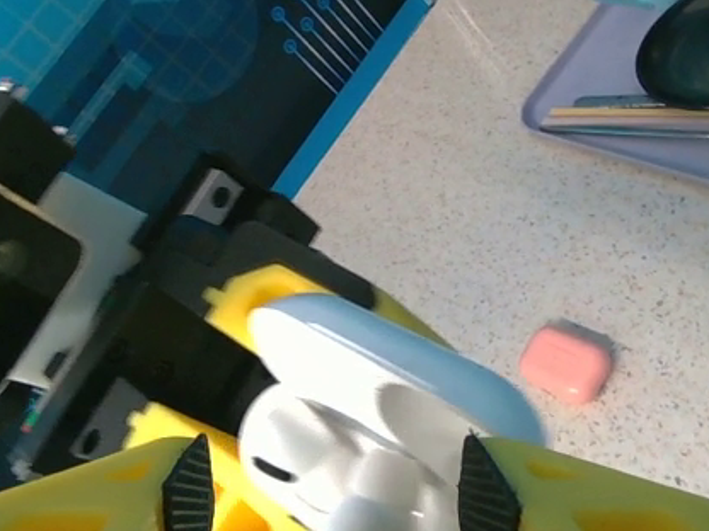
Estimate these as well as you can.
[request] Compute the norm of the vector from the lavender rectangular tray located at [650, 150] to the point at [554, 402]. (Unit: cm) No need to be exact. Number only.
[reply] 21
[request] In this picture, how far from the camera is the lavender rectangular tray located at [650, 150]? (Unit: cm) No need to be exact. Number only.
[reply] 52
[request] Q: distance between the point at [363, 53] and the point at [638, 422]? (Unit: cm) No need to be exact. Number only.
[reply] 63
